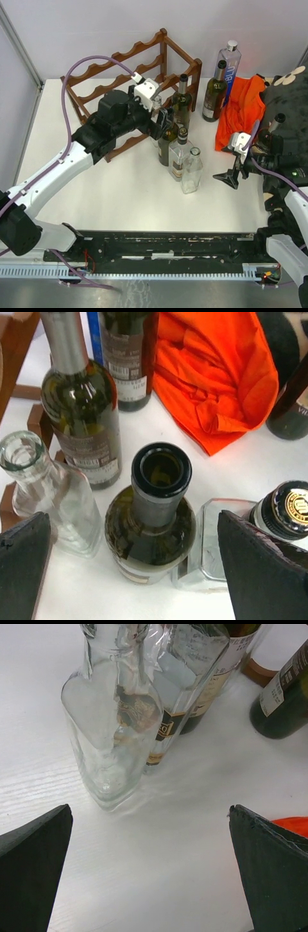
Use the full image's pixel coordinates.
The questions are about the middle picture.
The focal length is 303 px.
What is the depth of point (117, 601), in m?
0.392
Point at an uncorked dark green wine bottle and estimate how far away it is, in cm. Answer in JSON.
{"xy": [154, 522], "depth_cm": 18.4}
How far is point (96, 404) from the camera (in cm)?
27.9
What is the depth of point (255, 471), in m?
0.464
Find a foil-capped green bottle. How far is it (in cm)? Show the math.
Position in the image: (79, 409)
Endpoints: (41, 403), (116, 397)
Apparent size = sqrt((116 - 41)^2 + (403 - 397)^2) = 75 px
Physical size ≈ 7.1 cm
Depth = focal length * physical size / apparent size = 303 * 7.1 / 75 = 28.7 cm
